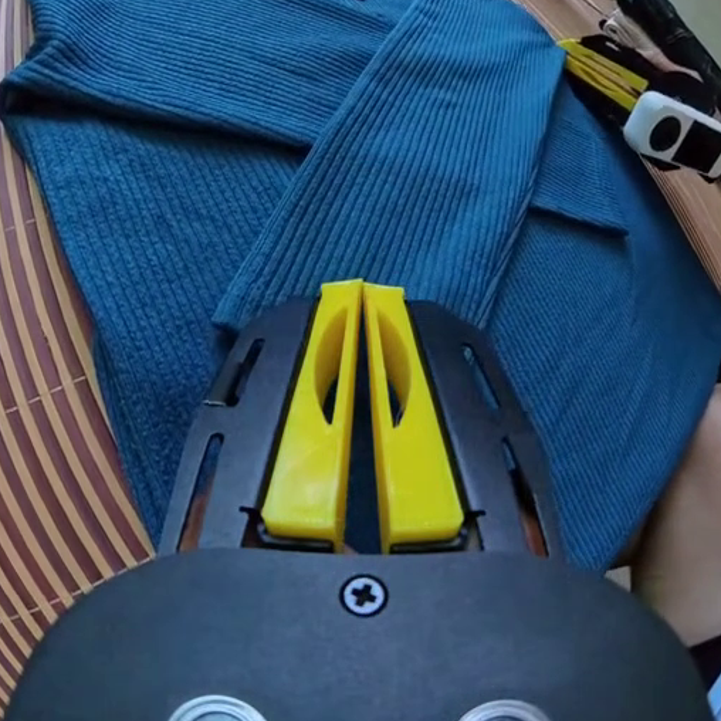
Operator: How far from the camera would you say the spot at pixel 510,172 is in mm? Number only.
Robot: 287
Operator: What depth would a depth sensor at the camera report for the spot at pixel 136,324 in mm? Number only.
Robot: 151
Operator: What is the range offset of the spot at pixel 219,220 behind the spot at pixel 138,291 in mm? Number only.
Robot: 33
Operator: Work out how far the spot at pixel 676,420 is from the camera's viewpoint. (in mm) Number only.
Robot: 336
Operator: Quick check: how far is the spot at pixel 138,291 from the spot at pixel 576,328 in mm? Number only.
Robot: 301
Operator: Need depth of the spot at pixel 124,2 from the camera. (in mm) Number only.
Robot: 180
